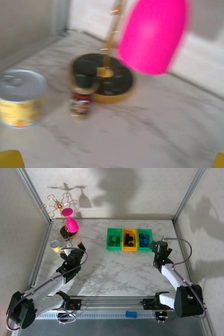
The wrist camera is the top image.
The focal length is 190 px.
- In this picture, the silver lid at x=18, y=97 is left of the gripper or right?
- left
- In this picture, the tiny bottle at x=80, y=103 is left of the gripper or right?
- left
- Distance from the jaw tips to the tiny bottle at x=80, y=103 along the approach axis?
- 20.6 cm
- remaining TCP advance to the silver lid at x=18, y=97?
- 17.2 cm
